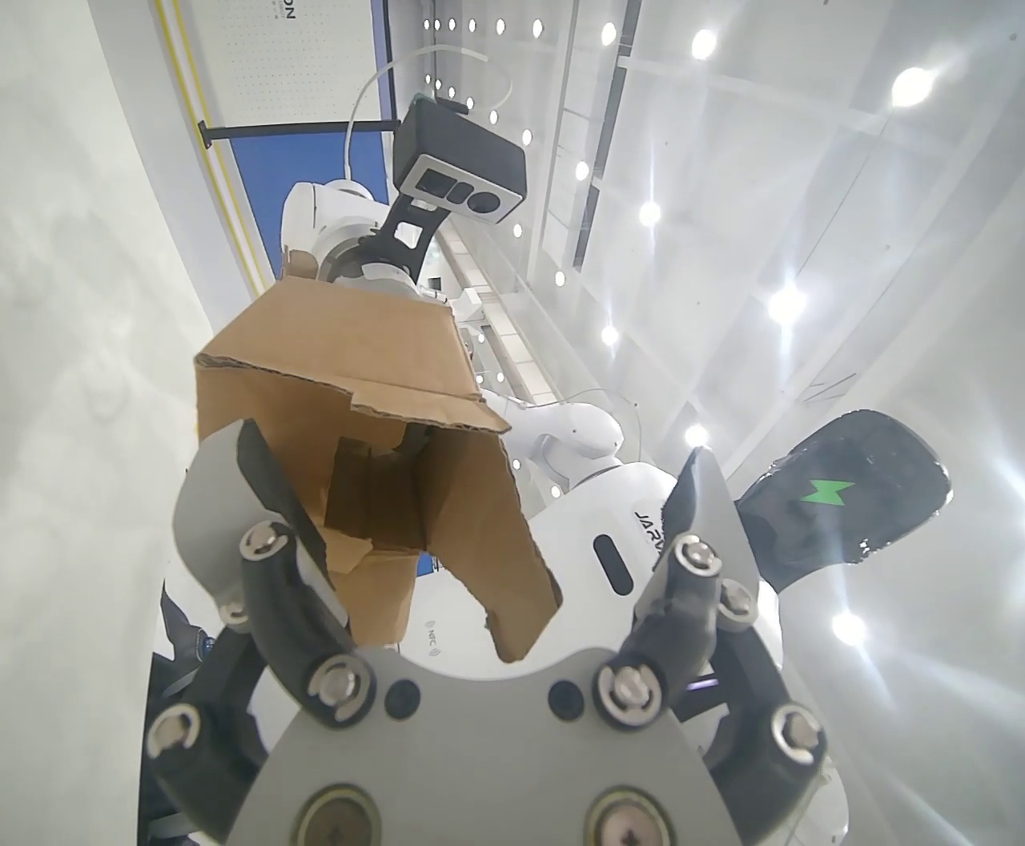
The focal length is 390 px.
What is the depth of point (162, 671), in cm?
61.4
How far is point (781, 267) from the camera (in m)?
3.489
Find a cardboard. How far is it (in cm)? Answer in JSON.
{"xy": [361, 392], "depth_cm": 10.9}
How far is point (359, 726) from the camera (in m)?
0.054
